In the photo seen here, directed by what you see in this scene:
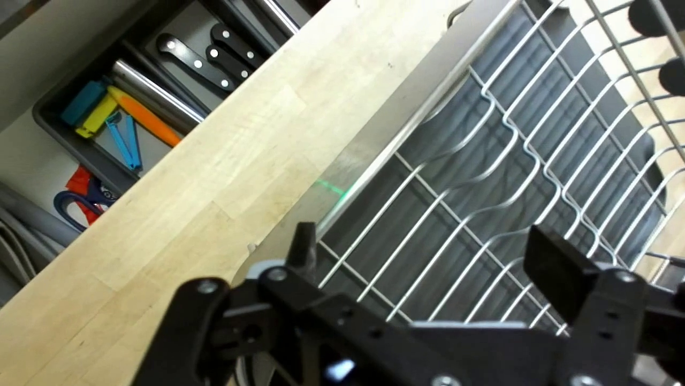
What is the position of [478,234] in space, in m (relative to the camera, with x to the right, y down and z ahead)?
(0.113, 0.034, 0.336)

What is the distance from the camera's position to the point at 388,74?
13.13 inches

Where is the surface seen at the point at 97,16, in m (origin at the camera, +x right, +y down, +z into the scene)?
(-0.221, -0.158, 0.350)

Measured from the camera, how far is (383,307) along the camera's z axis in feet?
1.015

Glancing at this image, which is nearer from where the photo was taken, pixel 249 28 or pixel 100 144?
pixel 100 144

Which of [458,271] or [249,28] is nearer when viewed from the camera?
[458,271]

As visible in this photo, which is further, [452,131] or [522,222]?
[522,222]

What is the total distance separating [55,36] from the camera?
0.326 m

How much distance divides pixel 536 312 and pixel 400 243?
0.161 m

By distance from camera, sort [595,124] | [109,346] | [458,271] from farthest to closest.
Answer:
[595,124] > [458,271] > [109,346]

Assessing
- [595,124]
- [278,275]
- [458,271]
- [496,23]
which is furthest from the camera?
[595,124]

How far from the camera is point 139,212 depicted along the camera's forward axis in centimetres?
27.7

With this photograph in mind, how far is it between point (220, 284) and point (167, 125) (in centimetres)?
37.4

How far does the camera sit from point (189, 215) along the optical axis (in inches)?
11.38

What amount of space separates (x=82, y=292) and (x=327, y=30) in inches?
10.30

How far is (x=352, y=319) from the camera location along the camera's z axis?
8.9 centimetres

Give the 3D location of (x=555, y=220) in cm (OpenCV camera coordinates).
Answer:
(19.2, 2.4, 35.9)

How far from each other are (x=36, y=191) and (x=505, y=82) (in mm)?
473

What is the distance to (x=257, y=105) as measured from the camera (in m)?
0.299

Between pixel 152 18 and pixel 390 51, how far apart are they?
26.2 centimetres

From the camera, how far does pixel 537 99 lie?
1.121 feet

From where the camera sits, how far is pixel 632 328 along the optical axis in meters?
0.087

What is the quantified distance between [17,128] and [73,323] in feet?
0.822
